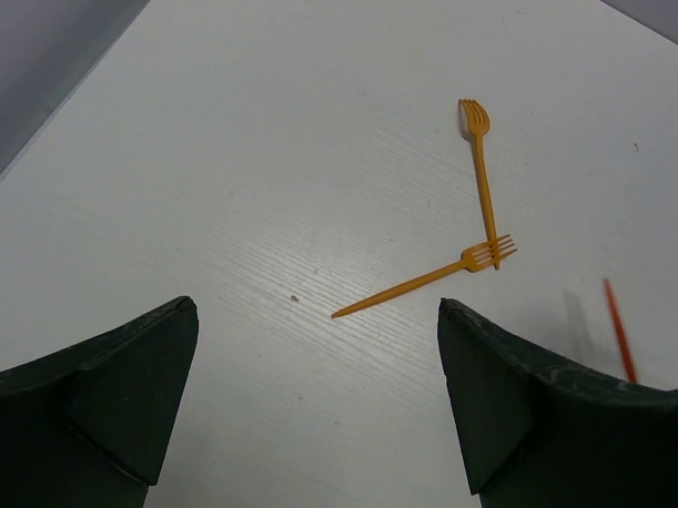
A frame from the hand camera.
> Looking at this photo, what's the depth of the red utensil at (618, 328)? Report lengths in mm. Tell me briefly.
412 millimetres.
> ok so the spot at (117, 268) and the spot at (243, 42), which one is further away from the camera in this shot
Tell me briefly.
The spot at (243, 42) is the more distant one.
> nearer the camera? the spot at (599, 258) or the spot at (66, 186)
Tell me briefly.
The spot at (66, 186) is closer.
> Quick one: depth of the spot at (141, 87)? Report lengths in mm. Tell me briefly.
Estimated at 383 millimetres.
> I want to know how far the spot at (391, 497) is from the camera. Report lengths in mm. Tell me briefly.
334 millimetres, roughly.
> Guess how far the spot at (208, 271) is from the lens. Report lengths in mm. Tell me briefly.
352 millimetres.
